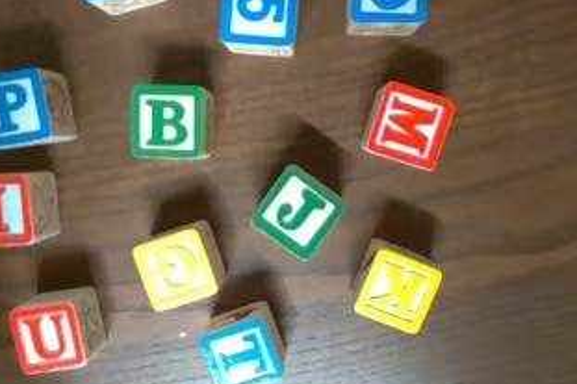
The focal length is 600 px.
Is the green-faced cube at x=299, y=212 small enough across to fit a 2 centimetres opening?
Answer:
no
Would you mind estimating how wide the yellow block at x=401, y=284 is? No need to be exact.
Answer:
Probably around 3 centimetres.
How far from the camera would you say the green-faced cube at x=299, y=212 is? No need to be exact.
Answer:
The camera is 26 centimetres from the green-faced cube at x=299, y=212.
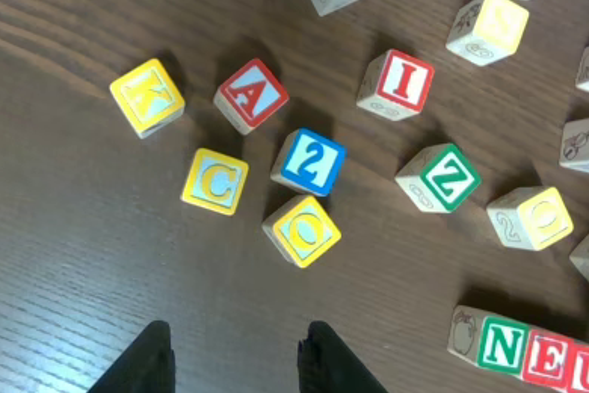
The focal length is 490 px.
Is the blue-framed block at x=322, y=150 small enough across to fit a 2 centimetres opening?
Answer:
no
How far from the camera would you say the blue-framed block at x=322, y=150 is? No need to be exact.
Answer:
The camera is 27 centimetres from the blue-framed block at x=322, y=150.
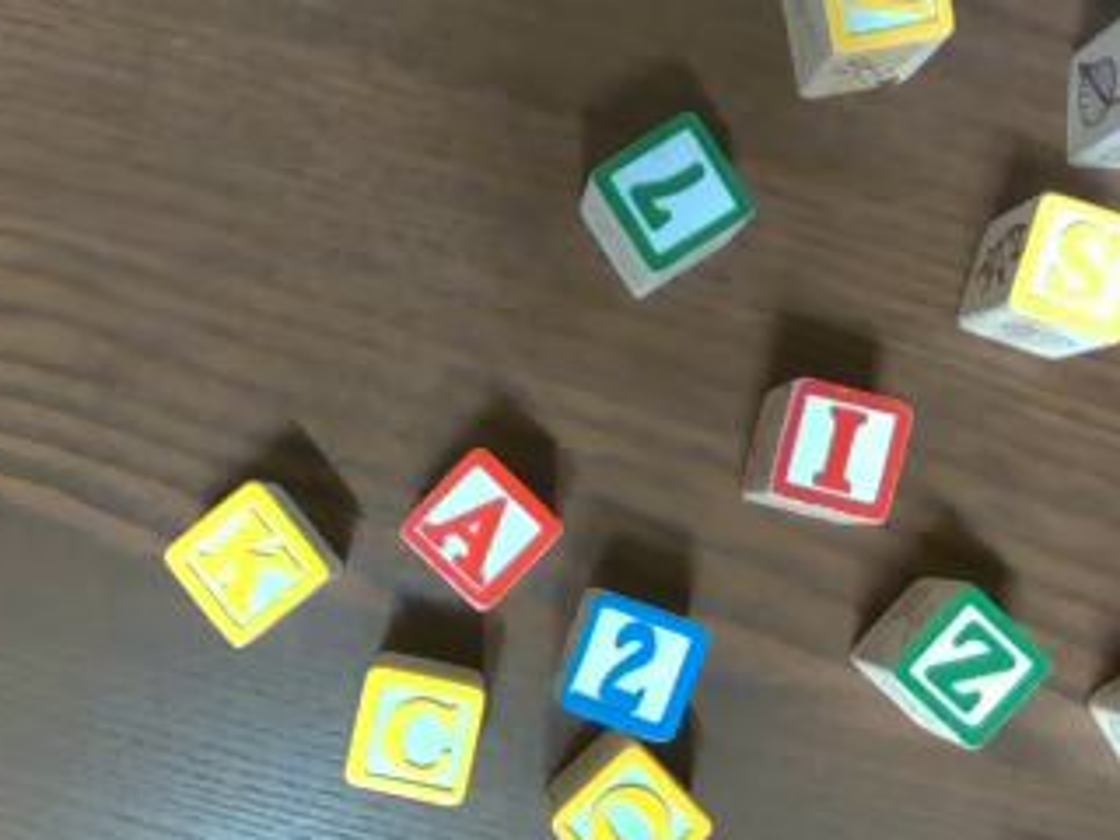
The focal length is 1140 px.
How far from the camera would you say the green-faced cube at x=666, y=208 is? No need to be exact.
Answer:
The camera is 27 centimetres from the green-faced cube at x=666, y=208.
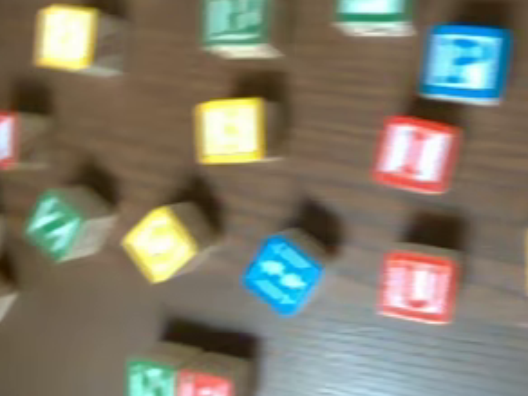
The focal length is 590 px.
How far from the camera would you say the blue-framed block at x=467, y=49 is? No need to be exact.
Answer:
The camera is 25 centimetres from the blue-framed block at x=467, y=49.
